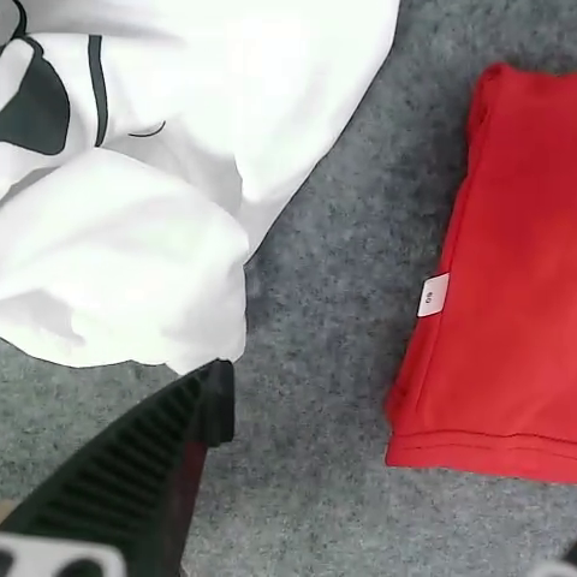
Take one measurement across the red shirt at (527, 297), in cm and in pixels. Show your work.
Physical size ≈ 16.7 cm
Edge pixels: (511, 476), (548, 75)
Size in pixels = √((548 − 511)² + (476 − 75)²) = 403 px
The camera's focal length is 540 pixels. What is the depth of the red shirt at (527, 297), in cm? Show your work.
Depth = focal length × physical size ÷ size in pixels = 540 × 16.7 ÷ 403 = 22.4 cm
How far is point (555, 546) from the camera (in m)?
0.285
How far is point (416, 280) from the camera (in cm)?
23.5
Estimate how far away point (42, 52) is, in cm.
17.7
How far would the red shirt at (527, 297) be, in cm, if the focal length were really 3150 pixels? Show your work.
Depth = focal length × physical size ÷ size in pixels = 3150 × 16.7 ÷ 403 = 130.5 cm
